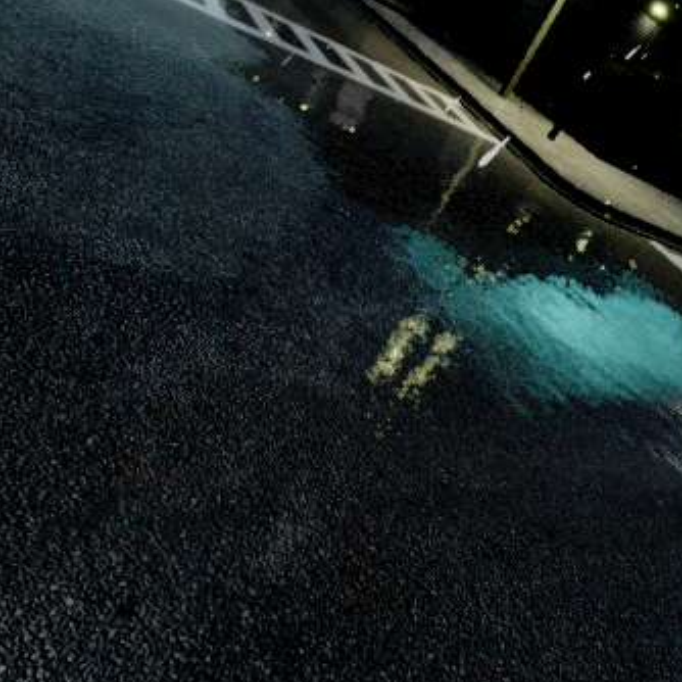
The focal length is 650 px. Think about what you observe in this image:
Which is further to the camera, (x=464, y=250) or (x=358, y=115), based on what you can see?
(x=358, y=115)

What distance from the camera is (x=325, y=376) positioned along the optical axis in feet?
15.6

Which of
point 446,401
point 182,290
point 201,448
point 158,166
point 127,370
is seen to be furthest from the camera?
point 158,166

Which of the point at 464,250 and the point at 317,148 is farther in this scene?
the point at 317,148

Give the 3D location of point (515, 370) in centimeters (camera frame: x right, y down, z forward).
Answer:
(171, 28, 613)

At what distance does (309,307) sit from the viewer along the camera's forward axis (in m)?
5.40

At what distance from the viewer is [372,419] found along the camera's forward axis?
4581mm

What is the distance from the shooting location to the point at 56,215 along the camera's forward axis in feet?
16.1

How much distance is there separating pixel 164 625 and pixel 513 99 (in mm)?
22232

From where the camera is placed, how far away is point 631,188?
1835cm

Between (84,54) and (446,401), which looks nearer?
(446,401)

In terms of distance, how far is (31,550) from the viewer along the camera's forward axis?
2941 millimetres

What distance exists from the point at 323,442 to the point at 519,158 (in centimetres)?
1254

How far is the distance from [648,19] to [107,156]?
28.9 meters

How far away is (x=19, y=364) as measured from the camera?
370cm

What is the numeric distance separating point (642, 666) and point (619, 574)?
0.69 m

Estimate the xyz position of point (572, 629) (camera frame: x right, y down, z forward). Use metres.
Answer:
(1.40, 1.72, 3.78)

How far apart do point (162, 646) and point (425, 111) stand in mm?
13191

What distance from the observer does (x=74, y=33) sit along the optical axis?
312 inches

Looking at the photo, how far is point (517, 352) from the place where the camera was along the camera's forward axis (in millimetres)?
6474

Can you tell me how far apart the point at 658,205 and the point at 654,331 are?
11.2m

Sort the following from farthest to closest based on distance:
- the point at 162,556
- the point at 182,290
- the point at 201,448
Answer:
the point at 182,290 > the point at 201,448 > the point at 162,556

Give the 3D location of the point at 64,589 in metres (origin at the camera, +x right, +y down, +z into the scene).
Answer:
(-1.08, 0.99, 2.87)
